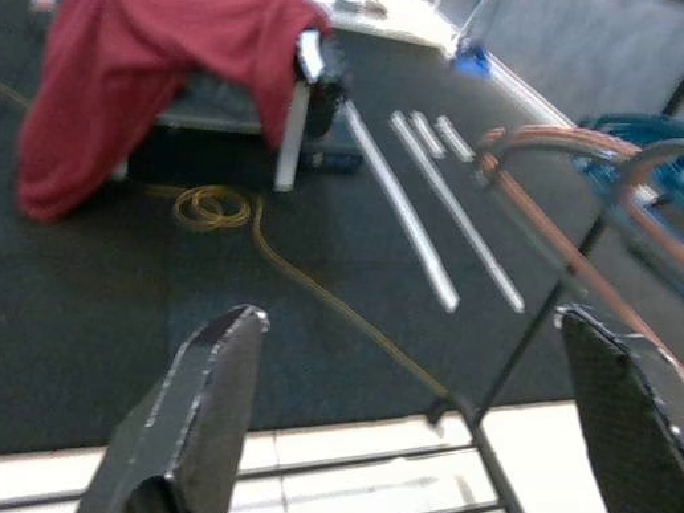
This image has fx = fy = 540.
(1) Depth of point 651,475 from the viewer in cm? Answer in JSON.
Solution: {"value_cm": 7.3}
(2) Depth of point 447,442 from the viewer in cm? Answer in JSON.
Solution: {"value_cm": 102.5}
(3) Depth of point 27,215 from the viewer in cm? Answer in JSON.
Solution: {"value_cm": 123.1}
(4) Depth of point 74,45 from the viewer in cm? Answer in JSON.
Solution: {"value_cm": 109.2}
